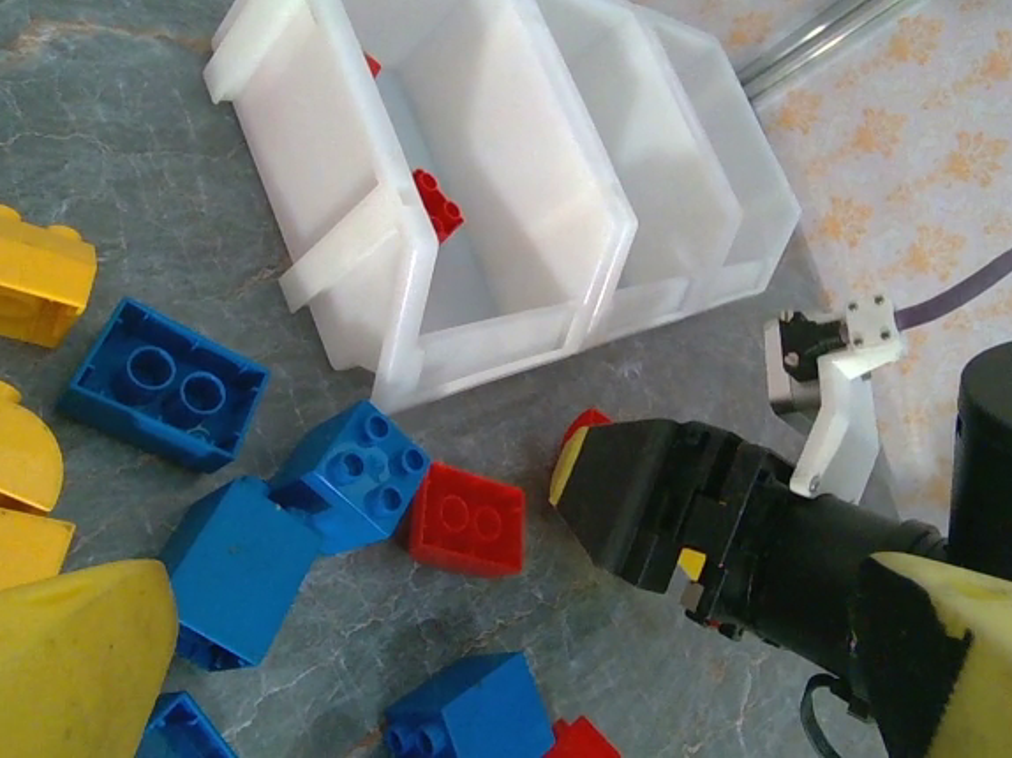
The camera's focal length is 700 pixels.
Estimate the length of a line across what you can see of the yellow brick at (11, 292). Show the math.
Physical span: about 3.2 cm
Opposite edges: (1, 336), (29, 224)
Span in the image = sqrt((29 - 1)^2 + (336 - 224)^2) = 115 px
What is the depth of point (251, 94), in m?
0.27
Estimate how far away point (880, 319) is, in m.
0.25
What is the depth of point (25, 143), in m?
0.22
